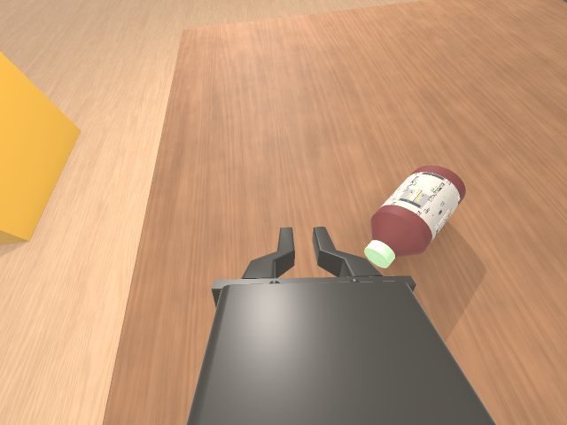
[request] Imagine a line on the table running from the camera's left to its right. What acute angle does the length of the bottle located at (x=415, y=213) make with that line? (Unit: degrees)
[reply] 45°
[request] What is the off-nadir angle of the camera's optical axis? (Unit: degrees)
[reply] 30°
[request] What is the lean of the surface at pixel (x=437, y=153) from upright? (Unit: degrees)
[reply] 90°
